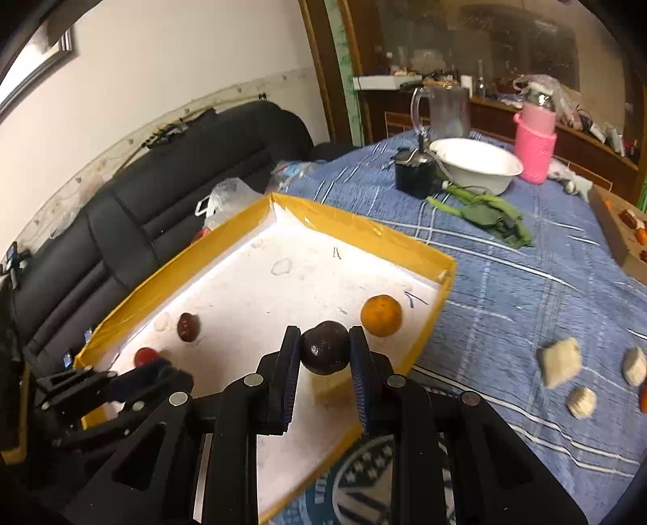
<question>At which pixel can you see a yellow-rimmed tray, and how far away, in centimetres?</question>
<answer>column 376, row 232, 22 centimeters</answer>
